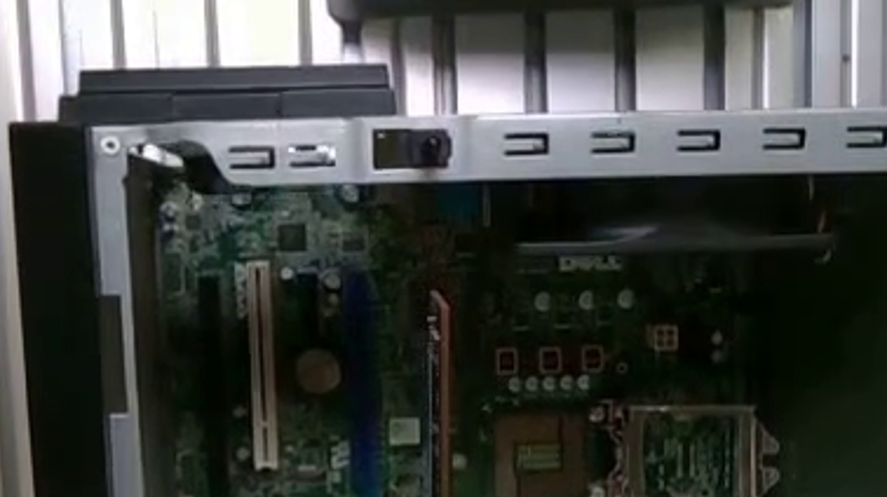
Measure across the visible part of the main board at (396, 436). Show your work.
Real size ≈ 24.2 cm
Opposite edges: (172, 434), (746, 441)
Apparent size = √((746 - 172)² + (441 - 434)²) = 574 px
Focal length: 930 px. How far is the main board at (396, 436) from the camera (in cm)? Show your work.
Distance from the camera = focal length · real size / apparent size = 930 · 24.2 / 574 = 39.2 cm
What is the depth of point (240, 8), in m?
0.393
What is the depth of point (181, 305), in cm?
38.9
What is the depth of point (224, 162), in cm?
23.1
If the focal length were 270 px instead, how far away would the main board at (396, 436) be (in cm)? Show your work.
Distance from the camera = focal length · real size / apparent size = 270 · 24.2 / 574 = 11.4 cm
